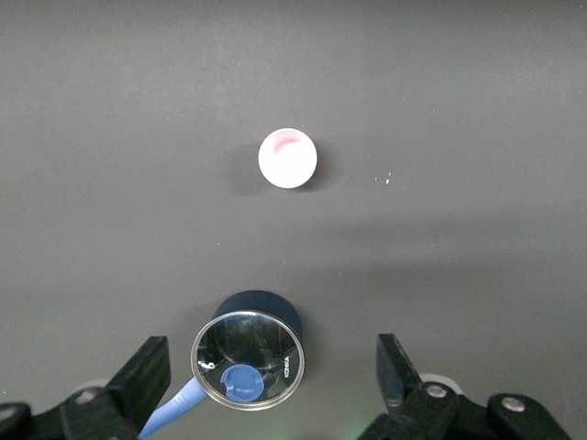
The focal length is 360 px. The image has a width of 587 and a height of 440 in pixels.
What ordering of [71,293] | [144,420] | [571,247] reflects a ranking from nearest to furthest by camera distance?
1. [144,420]
2. [571,247]
3. [71,293]

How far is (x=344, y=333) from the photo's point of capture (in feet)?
1.997

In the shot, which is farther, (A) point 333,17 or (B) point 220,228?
(B) point 220,228

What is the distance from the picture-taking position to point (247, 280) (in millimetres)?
592

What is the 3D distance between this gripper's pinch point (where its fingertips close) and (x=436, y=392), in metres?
0.081

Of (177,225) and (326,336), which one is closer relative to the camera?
(177,225)

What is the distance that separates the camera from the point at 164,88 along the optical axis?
526 mm

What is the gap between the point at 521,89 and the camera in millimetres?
509

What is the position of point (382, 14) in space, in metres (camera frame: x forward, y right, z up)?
(0.493, 0.119, 0.293)

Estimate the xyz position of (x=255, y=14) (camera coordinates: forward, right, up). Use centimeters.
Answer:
(49.8, -5.8, 29.6)

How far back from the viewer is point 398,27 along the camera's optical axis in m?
0.496

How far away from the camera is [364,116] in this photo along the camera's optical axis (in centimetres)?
52.6

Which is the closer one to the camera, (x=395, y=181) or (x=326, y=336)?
(x=395, y=181)

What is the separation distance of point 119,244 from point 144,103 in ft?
0.757

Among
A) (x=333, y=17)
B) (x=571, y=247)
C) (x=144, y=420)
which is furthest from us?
(x=571, y=247)

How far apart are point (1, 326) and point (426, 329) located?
0.746 meters

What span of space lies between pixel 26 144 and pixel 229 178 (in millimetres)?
323

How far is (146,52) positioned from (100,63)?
0.236ft

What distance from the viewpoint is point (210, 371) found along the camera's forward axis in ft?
1.773

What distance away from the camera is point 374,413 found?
2.116 feet

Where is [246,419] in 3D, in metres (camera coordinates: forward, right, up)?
(0.657, -0.094, -0.364)

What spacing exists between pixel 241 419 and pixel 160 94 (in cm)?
58.1

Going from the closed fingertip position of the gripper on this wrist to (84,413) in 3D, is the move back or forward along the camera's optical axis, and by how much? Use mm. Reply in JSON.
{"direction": "back", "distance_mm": 67}

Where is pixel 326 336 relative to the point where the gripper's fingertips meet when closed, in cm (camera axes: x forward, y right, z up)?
(44.8, 6.1, -13.2)

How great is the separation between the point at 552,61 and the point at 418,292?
1.278 ft

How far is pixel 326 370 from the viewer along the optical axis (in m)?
0.627

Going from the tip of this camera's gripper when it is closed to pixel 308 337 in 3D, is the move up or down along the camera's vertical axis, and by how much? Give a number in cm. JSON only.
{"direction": "down", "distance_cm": 13.4}
